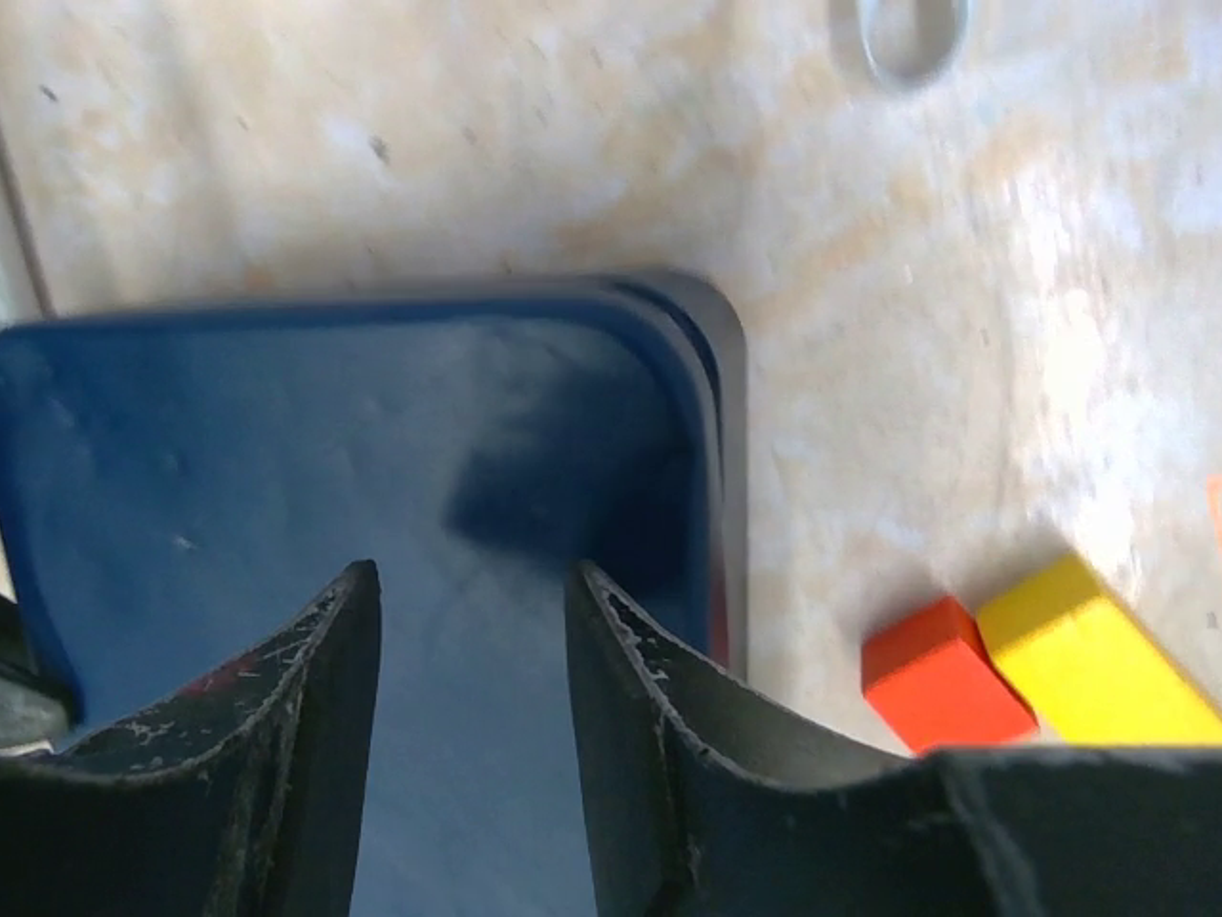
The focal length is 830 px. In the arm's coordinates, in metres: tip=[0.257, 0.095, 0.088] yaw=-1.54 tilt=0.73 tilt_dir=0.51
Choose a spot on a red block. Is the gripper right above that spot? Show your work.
Red block: at (938, 692)
Spot straight below the gripper: (497, 559)
Offset right in the image ≈ 0.084 m
Offset up in the image ≈ -0.034 m
Image right, in the arm's axes = (cos(yaw), sin(yaw)) = (cos(-1.54), sin(-1.54)) = (0.031, -1.000)
Image up, in the arm's axes = (-sin(yaw), cos(yaw)) = (1.000, 0.031)
Move = offset right × image right + offset up × image up = 0.084 × (0.031, -1.000) + (-0.034) × (1.000, 0.031) = (-0.031, -0.085) m
New position = tip + move = (0.257, 0.095) + (-0.031, -0.085) = (0.226, 0.010) m
Length of the move = √((-0.031)² + (-0.085)²) = 0.090 m
Lined up (within 0.02 m)? 0.090 ≥ 0.02, so no
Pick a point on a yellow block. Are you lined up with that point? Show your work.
Yellow block: at (1089, 669)
Spot straight below the gripper: (497, 559)
Offset right in the image ≈ 0.110 m
Offset up in the image ≈ -0.022 m
Image right, in the arm's axes = (cos(yaw), sin(yaw)) = (cos(-1.54), sin(-1.54)) = (0.031, -1.000)
Image up, in the arm's axes = (-sin(yaw), cos(yaw)) = (1.000, 0.031)
Move = offset right × image right + offset up × image up = 0.110 × (0.031, -1.000) + (-0.022) × (1.000, 0.031) = (-0.019, -0.111) m
New position = tip + move = (0.257, 0.095) + (-0.019, -0.111) = (0.238, -0.016) m
Length of the move = √((-0.019)² + (-0.111)²) = 0.113 m
Lined up (within 0.02 m)? 0.113 ≥ 0.02, so no
